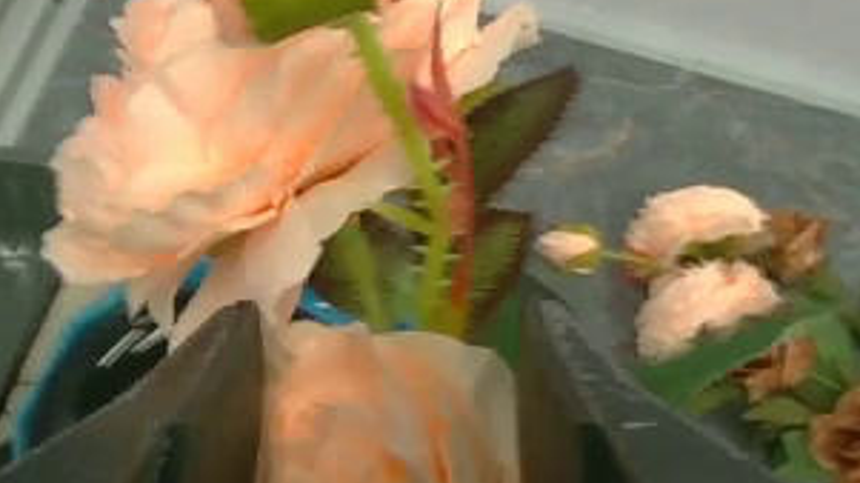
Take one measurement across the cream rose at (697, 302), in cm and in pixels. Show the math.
Real size ≈ 6.8 cm
Edge pixels: (638, 330), (760, 273)
Size in pixels = √((760 - 638)² + (330 - 273)²) = 135 px
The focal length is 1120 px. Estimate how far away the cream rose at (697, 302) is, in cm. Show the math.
Distance = focal length · real size / size in pixels = 1120 · 6.8 / 135 = 56.4 cm
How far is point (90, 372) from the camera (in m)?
0.478
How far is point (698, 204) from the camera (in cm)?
60.9
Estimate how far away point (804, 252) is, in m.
0.620
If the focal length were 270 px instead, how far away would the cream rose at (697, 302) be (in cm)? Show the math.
Distance = focal length · real size / size in pixels = 270 · 6.8 / 135 = 13.6 cm
